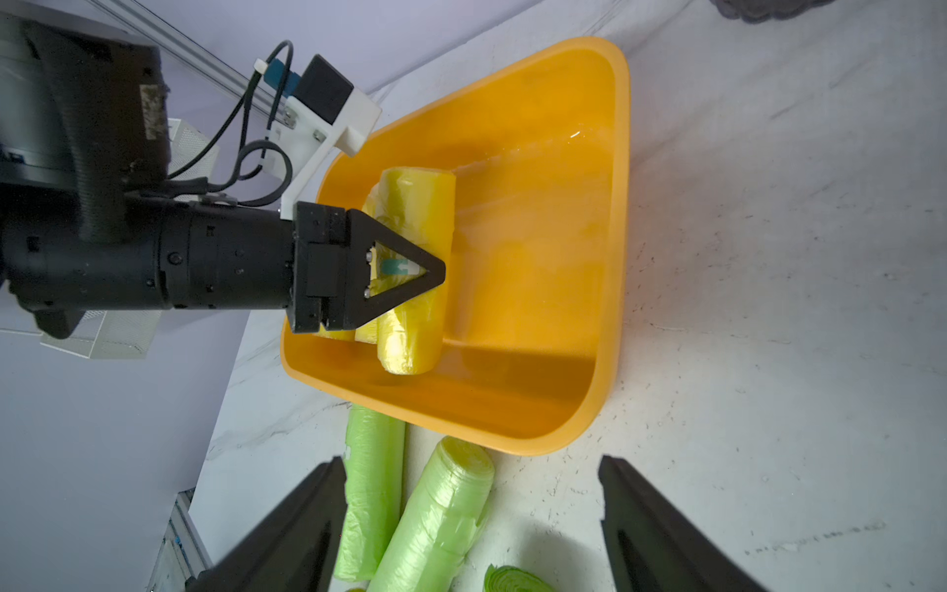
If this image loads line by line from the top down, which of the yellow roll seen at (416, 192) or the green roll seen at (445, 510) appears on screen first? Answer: The yellow roll
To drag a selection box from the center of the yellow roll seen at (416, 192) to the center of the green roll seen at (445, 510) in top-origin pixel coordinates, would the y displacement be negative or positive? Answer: Positive
